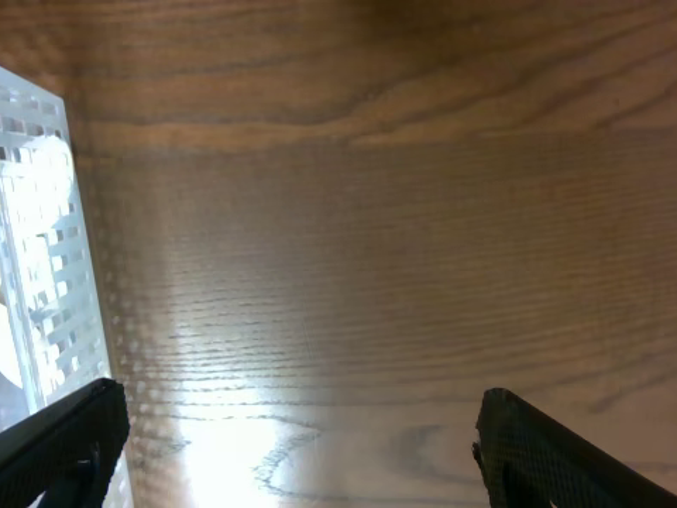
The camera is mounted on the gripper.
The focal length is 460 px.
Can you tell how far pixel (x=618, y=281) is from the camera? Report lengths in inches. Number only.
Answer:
11.6
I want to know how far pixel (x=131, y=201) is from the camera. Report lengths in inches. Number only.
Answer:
10.3
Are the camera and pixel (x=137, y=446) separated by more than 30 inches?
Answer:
no
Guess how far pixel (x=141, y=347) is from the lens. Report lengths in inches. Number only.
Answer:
10.8
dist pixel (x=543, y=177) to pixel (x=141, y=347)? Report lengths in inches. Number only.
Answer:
10.4
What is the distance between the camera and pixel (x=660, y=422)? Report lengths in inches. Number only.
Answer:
12.3
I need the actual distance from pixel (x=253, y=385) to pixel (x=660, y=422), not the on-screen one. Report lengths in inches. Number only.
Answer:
10.4
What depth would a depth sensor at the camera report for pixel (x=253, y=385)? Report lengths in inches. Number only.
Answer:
11.2
